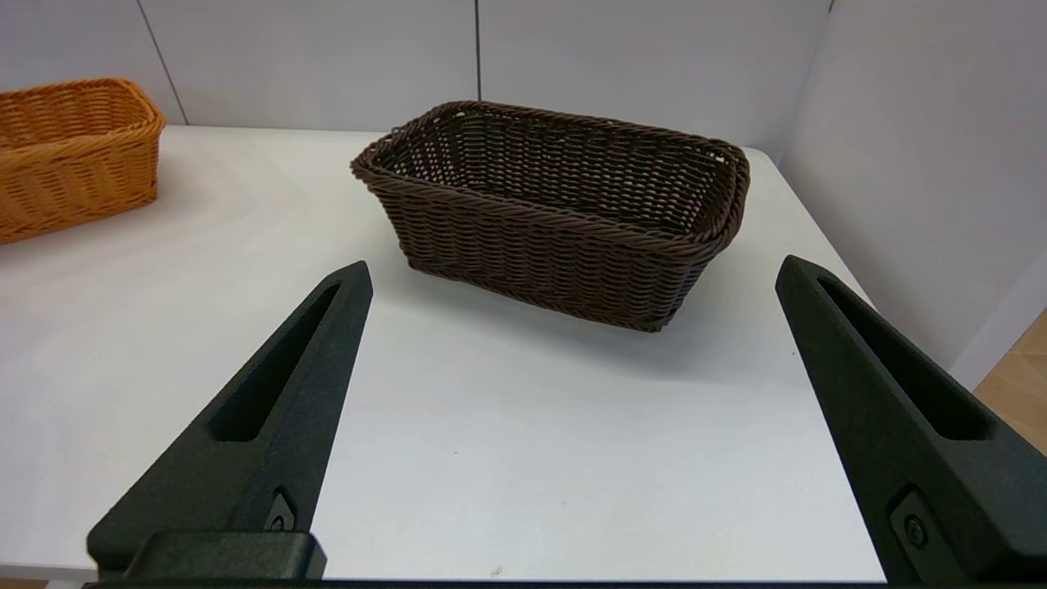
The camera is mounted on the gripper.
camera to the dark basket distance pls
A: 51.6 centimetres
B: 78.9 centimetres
A

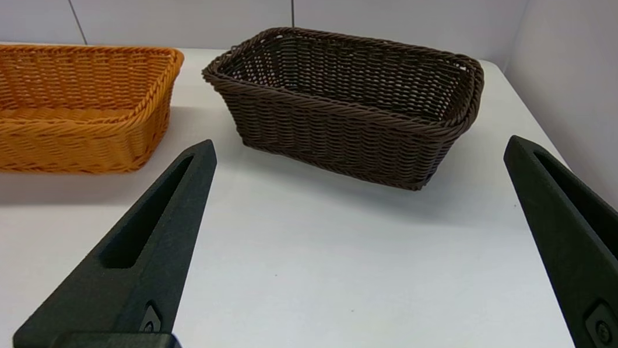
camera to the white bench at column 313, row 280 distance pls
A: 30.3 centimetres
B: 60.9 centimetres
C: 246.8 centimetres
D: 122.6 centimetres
A

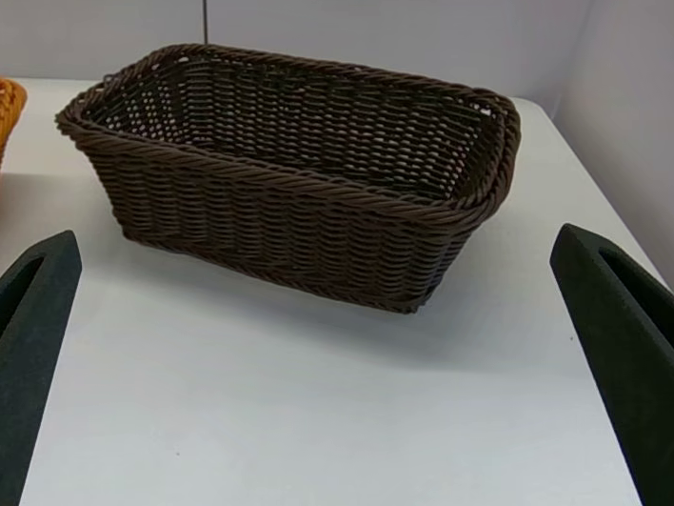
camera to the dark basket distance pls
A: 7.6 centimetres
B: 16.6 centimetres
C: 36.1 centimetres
C

